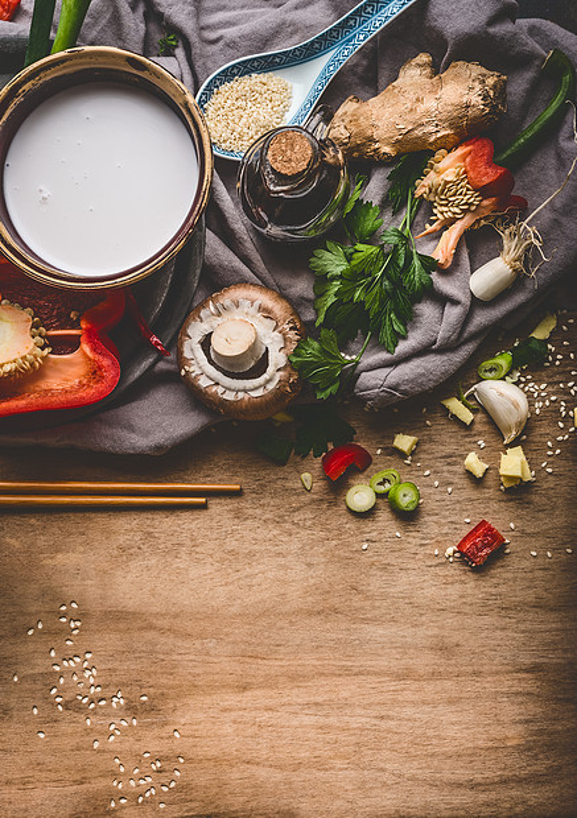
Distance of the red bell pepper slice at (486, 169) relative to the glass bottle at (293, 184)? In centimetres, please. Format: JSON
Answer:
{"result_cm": 9.3}
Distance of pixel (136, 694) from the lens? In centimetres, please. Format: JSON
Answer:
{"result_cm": 55.7}
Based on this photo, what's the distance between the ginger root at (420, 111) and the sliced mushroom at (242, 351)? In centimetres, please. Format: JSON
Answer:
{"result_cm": 14.6}
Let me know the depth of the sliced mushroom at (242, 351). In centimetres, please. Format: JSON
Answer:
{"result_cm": 51.4}
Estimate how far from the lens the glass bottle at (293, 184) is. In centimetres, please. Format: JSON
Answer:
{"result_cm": 51.1}
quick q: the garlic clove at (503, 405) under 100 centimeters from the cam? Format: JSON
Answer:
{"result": true}
